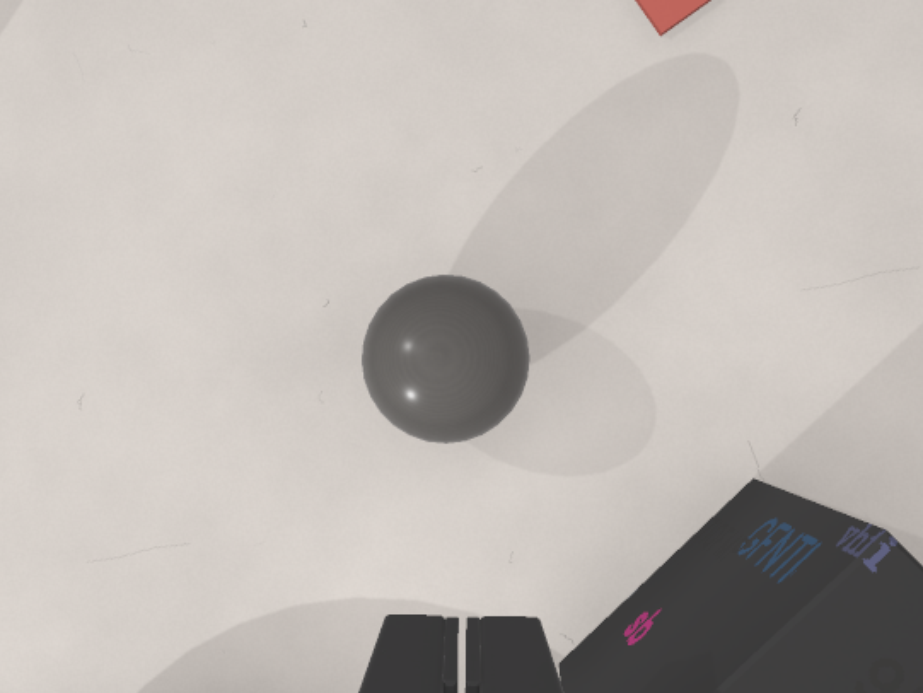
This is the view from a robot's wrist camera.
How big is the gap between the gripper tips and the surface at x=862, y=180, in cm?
roughly 15.7 cm
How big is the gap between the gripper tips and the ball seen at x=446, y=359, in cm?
roughly 7.4 cm
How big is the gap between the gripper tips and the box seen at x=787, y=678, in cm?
roughly 5.0 cm
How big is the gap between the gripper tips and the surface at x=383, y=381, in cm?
roughly 7.8 cm
